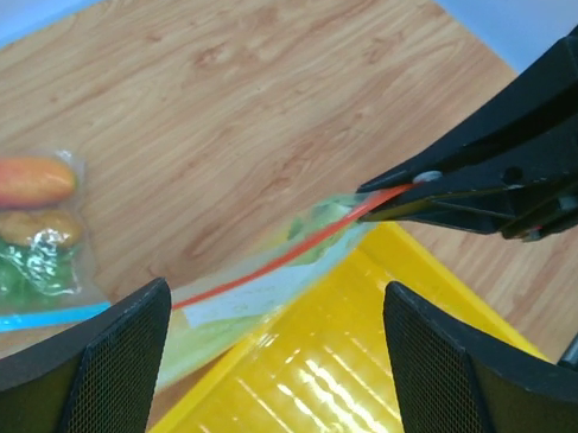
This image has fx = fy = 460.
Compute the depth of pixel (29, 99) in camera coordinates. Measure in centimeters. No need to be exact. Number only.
52
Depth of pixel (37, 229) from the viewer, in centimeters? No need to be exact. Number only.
41
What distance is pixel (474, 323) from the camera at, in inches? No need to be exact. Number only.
19
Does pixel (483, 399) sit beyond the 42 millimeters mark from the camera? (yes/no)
yes
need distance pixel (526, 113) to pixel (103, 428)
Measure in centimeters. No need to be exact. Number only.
20
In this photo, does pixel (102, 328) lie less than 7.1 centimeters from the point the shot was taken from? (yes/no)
no
